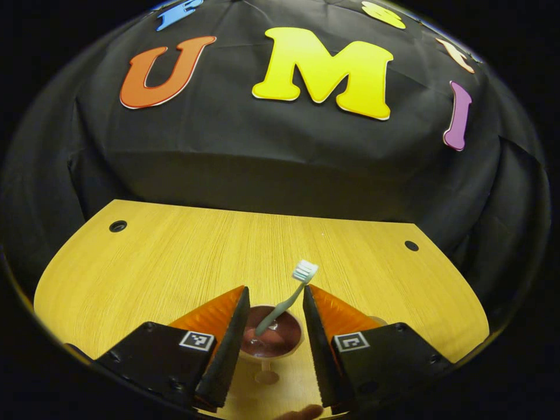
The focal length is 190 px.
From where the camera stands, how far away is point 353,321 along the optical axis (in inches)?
3.48

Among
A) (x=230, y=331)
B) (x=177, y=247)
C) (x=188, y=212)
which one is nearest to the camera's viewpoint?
(x=230, y=331)

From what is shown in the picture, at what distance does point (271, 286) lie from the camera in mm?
288

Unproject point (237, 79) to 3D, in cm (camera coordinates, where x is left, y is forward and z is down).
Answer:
(10.6, 34.7, -36.8)

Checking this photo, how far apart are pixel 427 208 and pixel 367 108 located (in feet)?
1.447

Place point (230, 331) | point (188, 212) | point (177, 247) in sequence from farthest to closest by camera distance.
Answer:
point (188, 212)
point (177, 247)
point (230, 331)

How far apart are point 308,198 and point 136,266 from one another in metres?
0.439

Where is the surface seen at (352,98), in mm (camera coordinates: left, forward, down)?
(-172, 349, -304)

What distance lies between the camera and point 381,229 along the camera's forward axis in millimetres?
502

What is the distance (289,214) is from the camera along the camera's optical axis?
50.9cm

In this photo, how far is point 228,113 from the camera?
383 millimetres

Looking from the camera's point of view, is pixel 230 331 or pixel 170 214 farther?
pixel 170 214

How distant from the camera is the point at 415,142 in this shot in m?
0.388

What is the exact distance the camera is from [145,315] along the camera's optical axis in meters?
0.175

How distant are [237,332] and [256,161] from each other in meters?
0.409

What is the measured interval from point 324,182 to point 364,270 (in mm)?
262

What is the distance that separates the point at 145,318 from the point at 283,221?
395 mm

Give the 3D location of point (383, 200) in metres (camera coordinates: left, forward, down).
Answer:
(-0.308, 0.495, -0.034)

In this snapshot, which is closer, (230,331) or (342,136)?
(230,331)

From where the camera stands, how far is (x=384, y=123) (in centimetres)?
37.2

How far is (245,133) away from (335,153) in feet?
0.731

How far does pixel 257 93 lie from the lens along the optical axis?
0.363 m

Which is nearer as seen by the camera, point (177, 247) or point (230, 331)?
point (230, 331)
